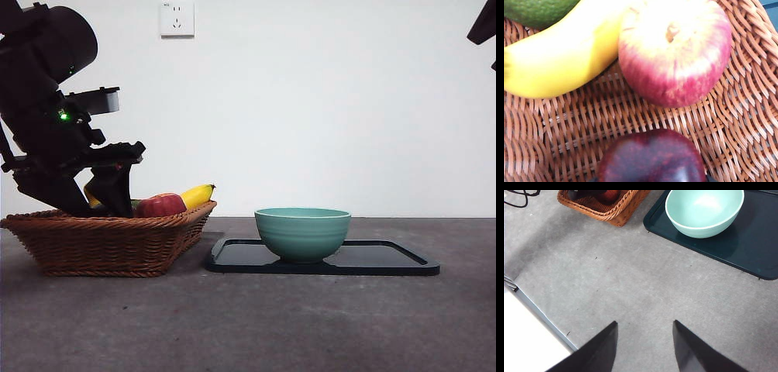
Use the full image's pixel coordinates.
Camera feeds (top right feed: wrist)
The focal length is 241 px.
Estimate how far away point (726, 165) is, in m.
0.18
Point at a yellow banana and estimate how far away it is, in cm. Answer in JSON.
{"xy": [553, 61], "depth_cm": 13.8}
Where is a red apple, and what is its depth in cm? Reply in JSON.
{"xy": [675, 48], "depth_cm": 13.0}
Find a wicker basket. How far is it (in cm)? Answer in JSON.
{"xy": [755, 131], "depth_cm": 16.2}
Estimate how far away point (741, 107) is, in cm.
16.9
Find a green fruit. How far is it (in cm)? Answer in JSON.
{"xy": [532, 8], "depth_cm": 16.7}
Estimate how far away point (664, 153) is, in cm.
10.8
